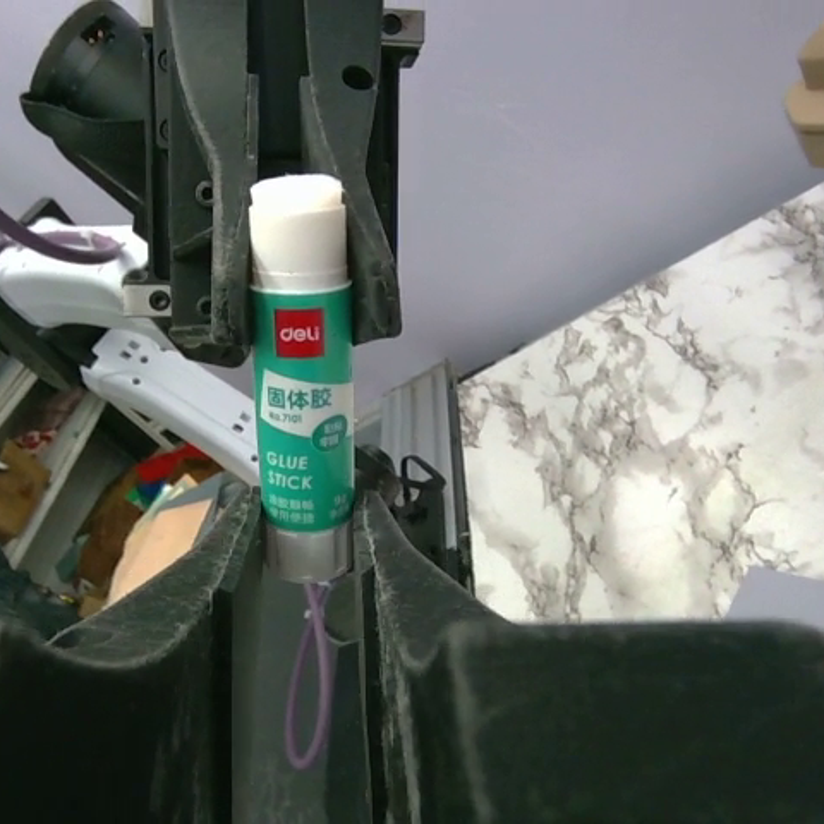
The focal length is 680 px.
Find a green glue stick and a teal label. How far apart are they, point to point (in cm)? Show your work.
Green glue stick: at (297, 213), depth: about 11.1 cm
Teal label: at (301, 330), depth: about 11.6 cm
Difference in the image plane: about 1.9 cm
Depth difference = 11.6 - 11.1 = 0.5 cm
Total distance = sqrt(difference in the image plane^2 + depth difference^2) = sqrt(1.9^2 + 0.5^2) = 2.0 cm
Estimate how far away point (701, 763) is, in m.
0.030
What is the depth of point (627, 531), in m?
0.484
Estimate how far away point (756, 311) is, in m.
0.543
